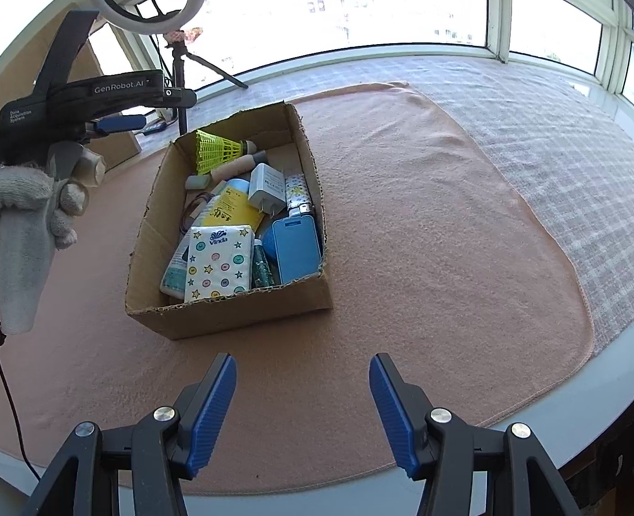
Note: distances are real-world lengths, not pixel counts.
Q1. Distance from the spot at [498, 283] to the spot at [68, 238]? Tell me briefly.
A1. Around 34.8cm.

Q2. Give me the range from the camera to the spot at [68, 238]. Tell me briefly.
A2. Around 14.8cm.

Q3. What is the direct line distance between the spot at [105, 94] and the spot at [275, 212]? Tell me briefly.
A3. ~19.7cm

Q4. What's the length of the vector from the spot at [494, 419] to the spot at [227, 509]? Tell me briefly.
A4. Looks like 21.8cm.

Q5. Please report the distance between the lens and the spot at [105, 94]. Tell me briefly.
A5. Roughly 12.3cm.

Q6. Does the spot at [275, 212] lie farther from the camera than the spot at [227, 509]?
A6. yes

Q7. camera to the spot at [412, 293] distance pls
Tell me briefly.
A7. About 22.7cm.

